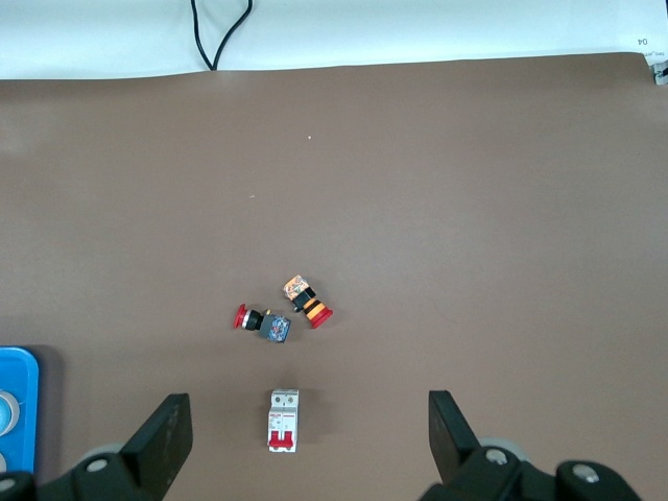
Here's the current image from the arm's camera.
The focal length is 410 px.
The white circuit breaker at column 282, row 437: lateral and vertical shift needed to align the TCP (centimetres)?
=> 5.6 left and 22.3 down
How far must the end effector move forward until its tips are level with the white circuit breaker at column 282, row 437 (centimetres)? Digits only.
=> 33.7
